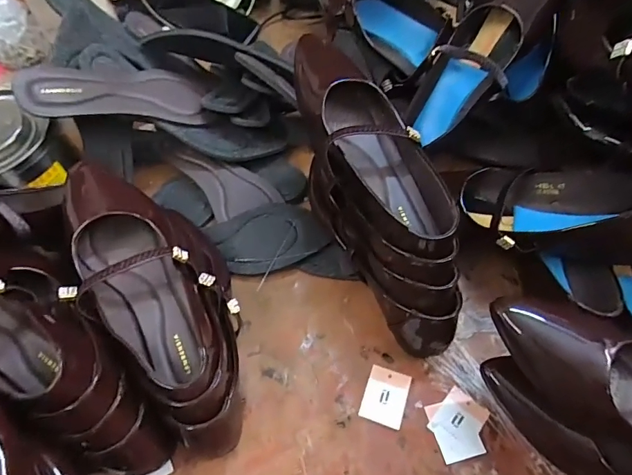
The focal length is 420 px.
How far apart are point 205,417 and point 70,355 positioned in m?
0.128

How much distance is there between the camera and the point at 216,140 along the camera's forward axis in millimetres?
535

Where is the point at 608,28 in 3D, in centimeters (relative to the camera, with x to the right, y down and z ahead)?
(27.4, -19.6, 39.7)

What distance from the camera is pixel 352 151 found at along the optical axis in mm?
415

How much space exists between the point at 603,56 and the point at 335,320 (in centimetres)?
35.7

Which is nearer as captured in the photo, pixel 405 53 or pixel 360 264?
pixel 360 264

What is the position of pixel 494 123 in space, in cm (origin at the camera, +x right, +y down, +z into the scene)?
(21.7, -13.9, 51.6)

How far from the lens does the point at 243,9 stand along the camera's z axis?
0.752 meters

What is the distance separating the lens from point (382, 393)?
40.8 cm

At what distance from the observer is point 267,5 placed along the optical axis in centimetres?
80.7

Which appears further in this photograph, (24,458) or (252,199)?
(252,199)

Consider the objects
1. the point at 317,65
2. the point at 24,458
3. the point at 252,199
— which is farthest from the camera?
the point at 252,199

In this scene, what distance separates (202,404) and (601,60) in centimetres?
46.4

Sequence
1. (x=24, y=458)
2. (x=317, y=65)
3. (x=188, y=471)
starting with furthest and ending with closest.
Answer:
(x=317, y=65) > (x=188, y=471) > (x=24, y=458)

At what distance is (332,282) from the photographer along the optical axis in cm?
47.5

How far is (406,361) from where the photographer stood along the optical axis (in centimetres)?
42.3

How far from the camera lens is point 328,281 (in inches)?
18.73

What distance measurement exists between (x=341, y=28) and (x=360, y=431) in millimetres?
524

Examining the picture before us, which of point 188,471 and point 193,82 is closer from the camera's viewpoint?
point 188,471

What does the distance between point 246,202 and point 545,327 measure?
0.349m

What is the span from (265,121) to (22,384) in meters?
0.385

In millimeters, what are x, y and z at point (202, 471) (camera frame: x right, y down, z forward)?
(-102, 211, 382)

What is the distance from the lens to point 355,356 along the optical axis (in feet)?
1.414
